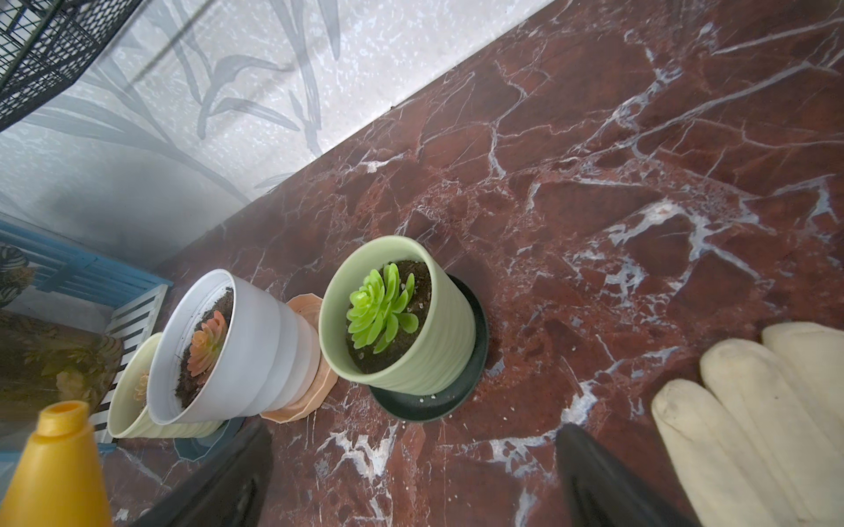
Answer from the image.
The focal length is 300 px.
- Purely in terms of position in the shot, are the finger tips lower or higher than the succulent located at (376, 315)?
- Lower
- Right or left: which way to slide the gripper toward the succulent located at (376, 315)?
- Left
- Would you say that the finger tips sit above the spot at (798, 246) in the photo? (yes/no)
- No
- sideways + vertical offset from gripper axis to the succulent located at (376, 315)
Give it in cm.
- Left 2.8 centimeters / down 4.0 centimeters
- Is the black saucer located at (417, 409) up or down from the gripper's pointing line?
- Down
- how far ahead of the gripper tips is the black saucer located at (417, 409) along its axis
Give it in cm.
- 11.5 centimeters
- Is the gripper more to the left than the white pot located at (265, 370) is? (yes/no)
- No
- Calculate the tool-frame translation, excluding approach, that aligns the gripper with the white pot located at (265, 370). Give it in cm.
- Left 13.2 centimeters / down 10.8 centimeters
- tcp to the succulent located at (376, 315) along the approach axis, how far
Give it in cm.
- 11.6 centimeters
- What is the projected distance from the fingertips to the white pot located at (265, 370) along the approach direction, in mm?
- 133 millimeters
